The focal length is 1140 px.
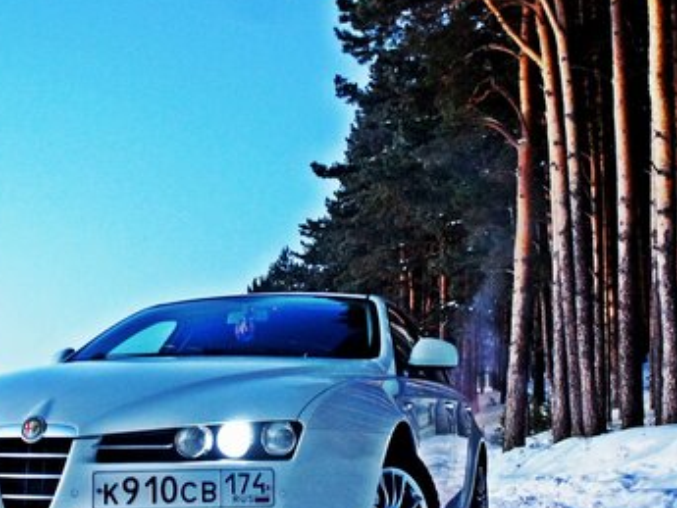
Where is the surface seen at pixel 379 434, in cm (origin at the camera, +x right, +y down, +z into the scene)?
(17, 73, 460)

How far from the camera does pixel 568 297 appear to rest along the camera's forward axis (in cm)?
2010

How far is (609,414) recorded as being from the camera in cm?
2686

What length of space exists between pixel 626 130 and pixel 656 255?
2851mm

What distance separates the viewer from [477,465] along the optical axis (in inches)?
271

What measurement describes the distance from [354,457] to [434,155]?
22.4 m

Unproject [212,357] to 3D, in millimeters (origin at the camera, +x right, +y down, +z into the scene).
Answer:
(-582, 483, 5312)

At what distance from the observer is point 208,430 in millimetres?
4144

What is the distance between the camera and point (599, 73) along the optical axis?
22.1 metres

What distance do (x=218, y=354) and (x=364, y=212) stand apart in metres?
30.5

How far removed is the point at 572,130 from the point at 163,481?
16613mm

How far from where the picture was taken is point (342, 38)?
27735mm

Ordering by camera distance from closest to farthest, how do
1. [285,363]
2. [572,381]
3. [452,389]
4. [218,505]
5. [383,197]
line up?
[218,505], [285,363], [452,389], [572,381], [383,197]

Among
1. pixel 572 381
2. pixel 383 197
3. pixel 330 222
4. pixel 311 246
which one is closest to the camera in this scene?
pixel 572 381

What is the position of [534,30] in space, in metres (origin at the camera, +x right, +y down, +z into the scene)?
(3.79, -4.31, 22.16)

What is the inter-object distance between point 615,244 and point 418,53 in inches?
378

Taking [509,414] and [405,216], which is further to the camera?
[405,216]

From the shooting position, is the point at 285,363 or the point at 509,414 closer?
the point at 285,363

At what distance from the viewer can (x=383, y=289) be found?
42296 millimetres

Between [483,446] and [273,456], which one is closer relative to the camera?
[273,456]

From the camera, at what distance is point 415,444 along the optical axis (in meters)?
5.09

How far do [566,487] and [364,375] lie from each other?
7.37 metres

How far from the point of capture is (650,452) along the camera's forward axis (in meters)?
12.6
